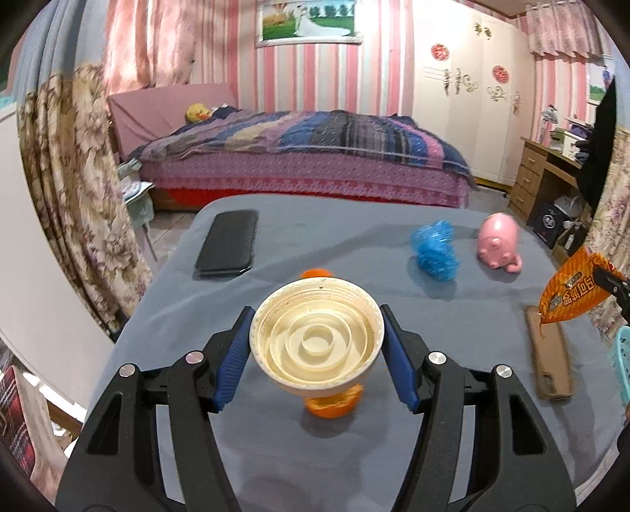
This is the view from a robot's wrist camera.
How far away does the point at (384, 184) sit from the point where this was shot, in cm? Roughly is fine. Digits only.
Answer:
117
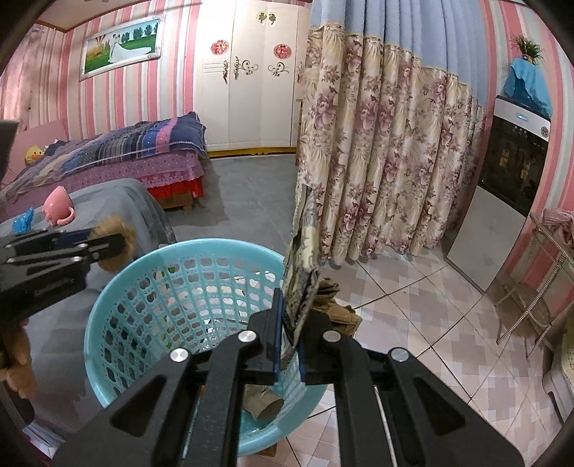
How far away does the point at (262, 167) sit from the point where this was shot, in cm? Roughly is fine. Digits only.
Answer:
222
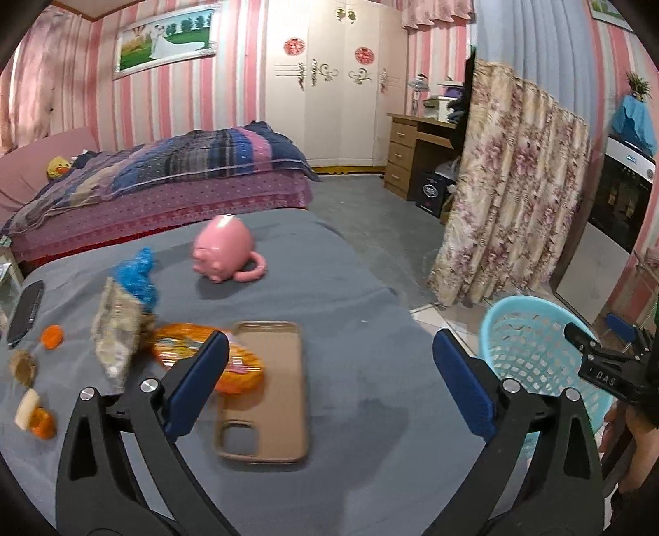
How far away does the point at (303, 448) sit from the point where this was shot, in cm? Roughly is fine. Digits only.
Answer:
16
